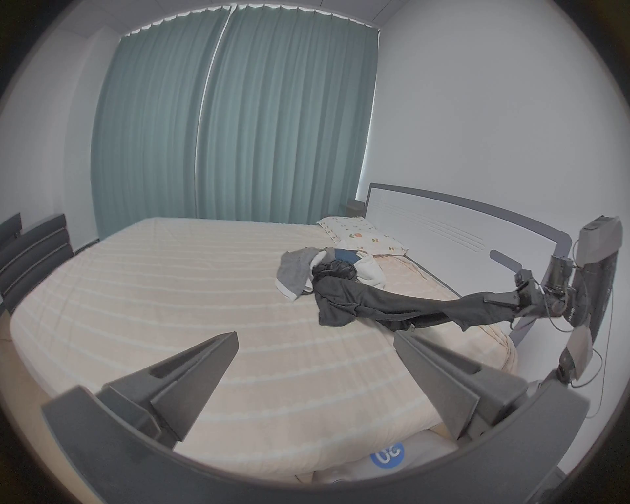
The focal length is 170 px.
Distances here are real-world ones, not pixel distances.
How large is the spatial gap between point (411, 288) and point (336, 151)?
1.54 meters

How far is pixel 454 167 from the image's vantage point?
66.9 cm

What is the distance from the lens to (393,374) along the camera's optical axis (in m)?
0.33

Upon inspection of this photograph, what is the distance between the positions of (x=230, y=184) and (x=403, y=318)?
1.77m

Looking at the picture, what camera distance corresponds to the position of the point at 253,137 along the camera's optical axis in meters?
1.38

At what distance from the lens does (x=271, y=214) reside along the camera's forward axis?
1.74 meters

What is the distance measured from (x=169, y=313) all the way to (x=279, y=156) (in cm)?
159.2

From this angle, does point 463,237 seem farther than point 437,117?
No

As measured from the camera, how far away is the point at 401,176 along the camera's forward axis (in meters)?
1.10

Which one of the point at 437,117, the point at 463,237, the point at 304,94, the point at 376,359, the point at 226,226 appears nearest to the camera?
the point at 376,359

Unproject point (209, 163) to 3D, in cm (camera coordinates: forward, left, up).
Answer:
(138.8, 102.4, 86.9)

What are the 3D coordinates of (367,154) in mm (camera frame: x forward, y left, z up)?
(1571, -554, 1015)

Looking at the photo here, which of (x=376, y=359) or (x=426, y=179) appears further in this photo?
(x=426, y=179)

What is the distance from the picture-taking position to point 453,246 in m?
0.69

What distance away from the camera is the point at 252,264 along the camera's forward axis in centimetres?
72.2

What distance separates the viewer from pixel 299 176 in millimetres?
1641

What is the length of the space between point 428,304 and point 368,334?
0.643 feet

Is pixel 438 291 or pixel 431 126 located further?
pixel 431 126

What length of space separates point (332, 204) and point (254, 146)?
101.7cm

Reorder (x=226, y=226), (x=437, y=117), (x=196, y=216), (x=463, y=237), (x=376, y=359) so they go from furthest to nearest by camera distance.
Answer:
(x=196, y=216), (x=226, y=226), (x=437, y=117), (x=463, y=237), (x=376, y=359)

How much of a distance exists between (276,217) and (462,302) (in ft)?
5.64

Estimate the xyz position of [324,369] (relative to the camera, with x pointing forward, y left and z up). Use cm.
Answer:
(33.8, -2.3, -26.7)

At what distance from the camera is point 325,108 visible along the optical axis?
1392 millimetres
